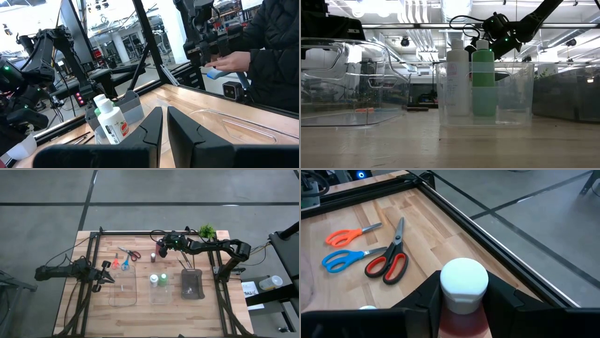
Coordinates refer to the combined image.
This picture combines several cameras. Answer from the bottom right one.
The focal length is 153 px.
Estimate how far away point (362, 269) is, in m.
0.292
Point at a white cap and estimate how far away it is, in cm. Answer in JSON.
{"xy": [464, 281], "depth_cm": 8.7}
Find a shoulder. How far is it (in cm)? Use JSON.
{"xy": [463, 314], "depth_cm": 9.4}
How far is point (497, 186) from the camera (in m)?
2.443
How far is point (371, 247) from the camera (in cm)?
33.1
